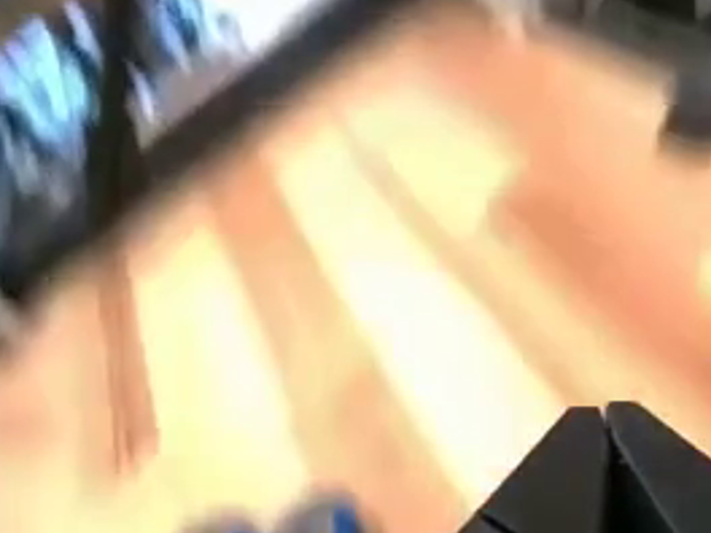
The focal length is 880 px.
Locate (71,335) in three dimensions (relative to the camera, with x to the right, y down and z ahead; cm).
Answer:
(-15.3, 3.9, 51.9)

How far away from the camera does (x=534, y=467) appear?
83mm

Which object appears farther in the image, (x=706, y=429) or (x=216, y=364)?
(x=216, y=364)

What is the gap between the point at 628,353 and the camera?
242 mm

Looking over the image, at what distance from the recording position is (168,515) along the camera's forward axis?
32.9 cm

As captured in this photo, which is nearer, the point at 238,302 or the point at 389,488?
the point at 389,488

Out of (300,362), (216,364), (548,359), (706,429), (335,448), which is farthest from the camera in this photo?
(216,364)

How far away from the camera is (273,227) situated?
1.517ft

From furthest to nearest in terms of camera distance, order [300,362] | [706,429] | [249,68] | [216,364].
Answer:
[249,68] > [216,364] > [300,362] > [706,429]

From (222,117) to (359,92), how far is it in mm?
103

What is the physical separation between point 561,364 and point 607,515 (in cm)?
18.6

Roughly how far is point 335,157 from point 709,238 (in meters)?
0.258

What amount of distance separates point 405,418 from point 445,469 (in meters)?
0.033

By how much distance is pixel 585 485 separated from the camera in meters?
0.078

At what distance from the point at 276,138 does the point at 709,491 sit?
0.500m

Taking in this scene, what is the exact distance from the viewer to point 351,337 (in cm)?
34.0

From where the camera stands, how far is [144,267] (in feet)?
1.740

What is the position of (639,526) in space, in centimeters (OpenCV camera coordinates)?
(2.7, 2.5, 7.8)

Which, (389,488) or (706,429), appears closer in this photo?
(706,429)

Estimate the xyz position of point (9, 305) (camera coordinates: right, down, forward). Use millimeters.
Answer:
(-208, 25, 585)

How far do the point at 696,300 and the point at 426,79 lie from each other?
0.903ft

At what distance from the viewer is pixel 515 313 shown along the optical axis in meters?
0.288

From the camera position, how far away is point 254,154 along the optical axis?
560 millimetres
